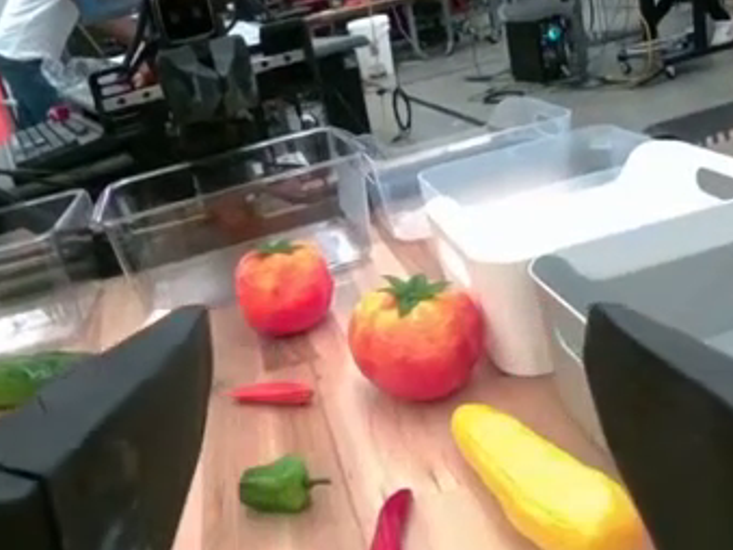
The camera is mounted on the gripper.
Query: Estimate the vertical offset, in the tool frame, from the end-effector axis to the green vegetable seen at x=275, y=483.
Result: down: 185 mm
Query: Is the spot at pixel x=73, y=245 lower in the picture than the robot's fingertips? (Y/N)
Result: N
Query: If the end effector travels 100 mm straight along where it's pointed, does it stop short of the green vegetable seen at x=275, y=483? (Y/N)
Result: Y
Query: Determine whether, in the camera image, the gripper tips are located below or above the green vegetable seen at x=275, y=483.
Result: above
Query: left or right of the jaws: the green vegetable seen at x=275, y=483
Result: left
